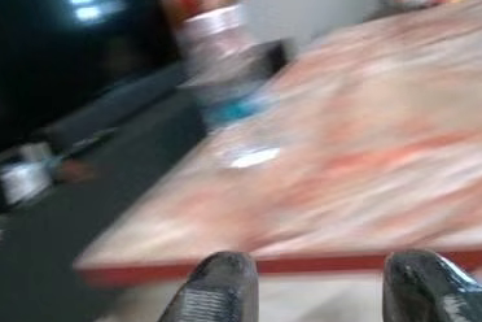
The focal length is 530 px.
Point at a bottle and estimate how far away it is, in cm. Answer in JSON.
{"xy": [226, 61], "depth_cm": 45.5}
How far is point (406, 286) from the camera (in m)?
0.083
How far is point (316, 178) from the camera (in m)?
0.434
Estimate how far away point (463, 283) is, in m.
0.076
